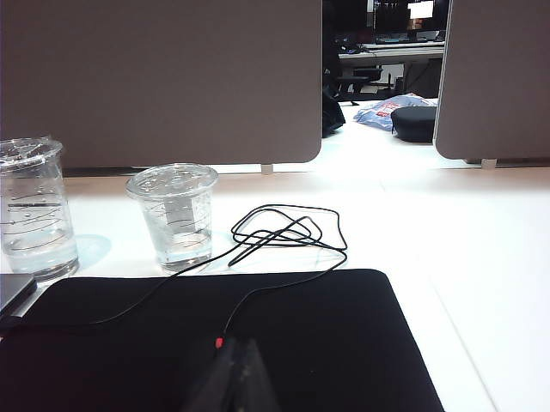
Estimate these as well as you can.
When you look at this picture and think about how far things are from the camera, which would you say is nearer, the spot at (285,380) or the spot at (9,294)?
the spot at (285,380)
the spot at (351,112) or the spot at (49,136) nearer to camera
the spot at (49,136)
In the actual world, the spot at (9,294) is how far from the spot at (319,114) in meters?
0.508 meters
Length of the straight line joining the spot at (49,136) and the spot at (33,130) in meters?
0.030 meters
I need to know: is the spot at (319,114) over 1 meter from the camera?
nope
how far away is the spot at (33,130) from the camera in this shot
(Unit: meters)
0.709 meters
depth of the spot at (307,271)
(Unit: meters)
0.433 meters
Find the real distance, not the image one, between the spot at (351,112) and the spot at (307,271). (Unit: meters)
0.905 meters
